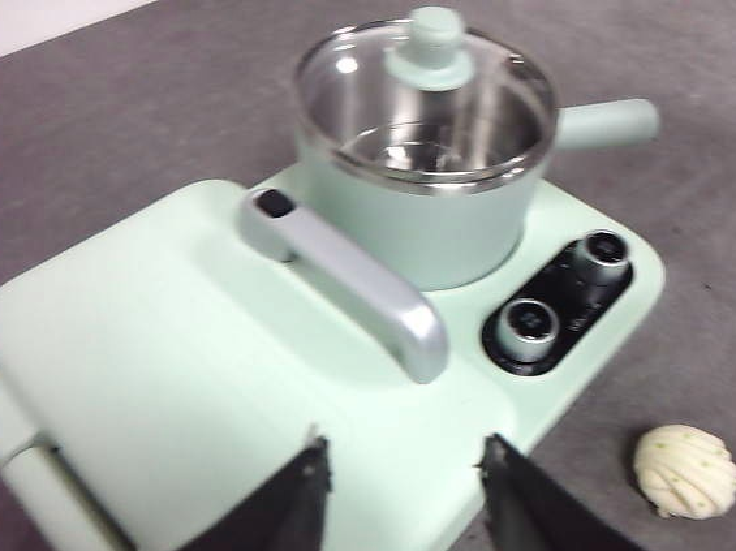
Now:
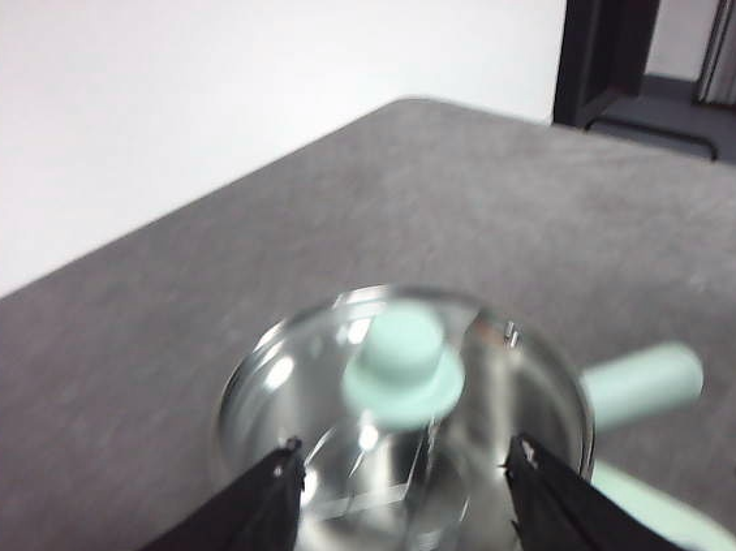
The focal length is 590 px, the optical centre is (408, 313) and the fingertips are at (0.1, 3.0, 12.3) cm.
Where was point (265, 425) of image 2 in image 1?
[331, 98]
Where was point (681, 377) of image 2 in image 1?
[639, 124]
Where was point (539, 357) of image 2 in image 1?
[534, 87]
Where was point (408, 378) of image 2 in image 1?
[433, 58]
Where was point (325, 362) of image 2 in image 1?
[376, 64]
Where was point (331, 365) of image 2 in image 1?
[381, 67]
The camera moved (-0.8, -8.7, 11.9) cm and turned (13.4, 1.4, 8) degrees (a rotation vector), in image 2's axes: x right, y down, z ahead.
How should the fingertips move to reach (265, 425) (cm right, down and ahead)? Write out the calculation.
In image 1: (331, 98)
Lens distortion: small
Corrected for the turn = (331, 98) rotated by (-13.4, -1.4, -8) degrees = (302, 256)
Disparity in y = 256 - 425 = -169 px
Pixels from centre = 256 - 313 = -57 px
Depth = (focal length · move down - pixels from centre · move ahead) / disparity = (590 · (-8.7) - (-57) · 11.9) / (-169) = (-5133 - (-678.3)) / (-169) = -4454.7 / (-169) = 26.4 cm
Right of the camera = (x - centre x) · depth / focal length = (265 - 408) · 26.4 / 590 = -6.4 cm
Down from the camera = (y - centre y) · depth / focal length = (425 - 313) · 26.4 / 590 = 5.0 cm
From the fingertips = (right, down, depth) - fingertips = (-6.4, 5.0, 26.4) - (0.1, 3.0, 12.3) = (-6.5, 2.0, 14.1) cm
Is that point where the fingertips would close? no
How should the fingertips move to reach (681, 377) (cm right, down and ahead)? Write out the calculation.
In image 1: (639, 124)
Lens distortion: small
Corrected for the turn = (639, 124) rotated by (-13.4, -1.4, -8) degrees = (594, 241)
Disparity in y = 241 - 377 = -136 px
Pixels from centre = 241 - 313 = -72 px
Depth = (focal length · move down - pixels from centre · move ahead) / disparity = (590 · (-8.7) - (-72) · 11.9) / (-136) = (-5133 - (-856.8)) / (-136) = -4276.2 / (-136) = 31.4 cm
Right of the camera = (x - centre x) · depth / focal length = (681 - 408) · 31.4 / 590 = 14.5 cm
Down from the camera = (y - centre y) · depth / focal length = (377 - 313) · 31.4 / 590 = 3.4 cm
From the fingertips = (right, down, depth) - fingertips = (14.5, 3.4, 31.4) - (0.1, 3.0, 12.3) = (14.4, 0.4, 19.1) cm
Is that point where the fingertips would close? no
